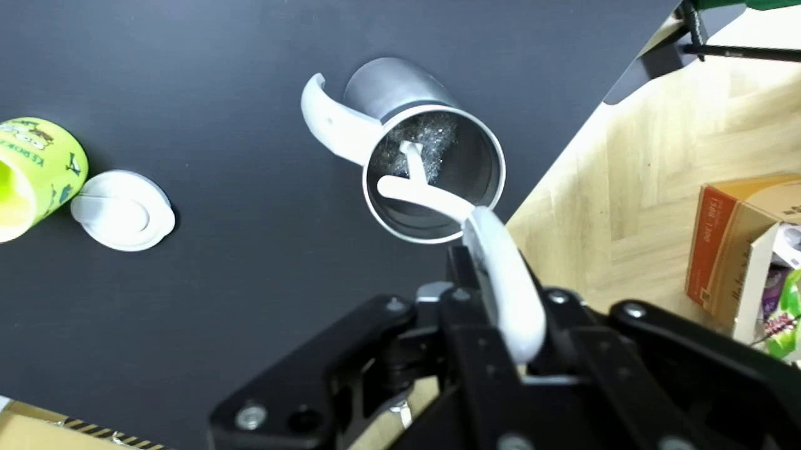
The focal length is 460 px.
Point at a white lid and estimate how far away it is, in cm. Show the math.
Pixel: (121, 208)
Edges: (95, 239), (152, 182)
Size in pixels = sqrt((152 - 95)^2 + (239 - 182)^2) = 81 px
Real size ≈ 8.7 cm
Distance from the camera = focal length * real size / size in pixels = 460 * 8.7 / 81 = 49.4 cm
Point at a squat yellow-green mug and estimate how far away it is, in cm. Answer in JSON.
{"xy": [42, 157], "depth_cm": 39.2}
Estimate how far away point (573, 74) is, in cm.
48.7
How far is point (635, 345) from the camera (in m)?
0.12
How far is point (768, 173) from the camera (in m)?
1.46
